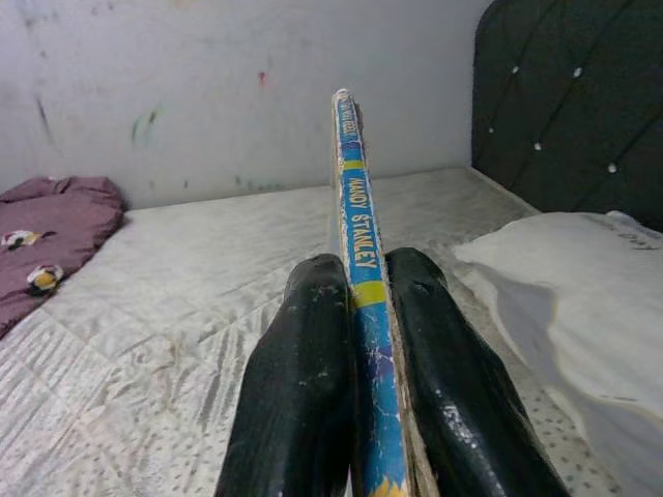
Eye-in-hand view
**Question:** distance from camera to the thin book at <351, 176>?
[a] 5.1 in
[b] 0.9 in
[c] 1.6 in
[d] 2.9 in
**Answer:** [a]

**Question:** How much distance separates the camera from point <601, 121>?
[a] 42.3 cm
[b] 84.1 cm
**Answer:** [b]

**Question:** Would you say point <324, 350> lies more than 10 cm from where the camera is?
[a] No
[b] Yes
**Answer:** [a]

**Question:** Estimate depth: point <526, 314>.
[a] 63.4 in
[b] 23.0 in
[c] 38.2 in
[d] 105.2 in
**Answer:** [b]

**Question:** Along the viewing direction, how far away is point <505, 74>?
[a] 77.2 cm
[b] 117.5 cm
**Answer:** [b]

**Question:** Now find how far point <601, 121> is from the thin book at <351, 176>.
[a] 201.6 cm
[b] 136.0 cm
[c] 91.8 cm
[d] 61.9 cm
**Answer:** [c]

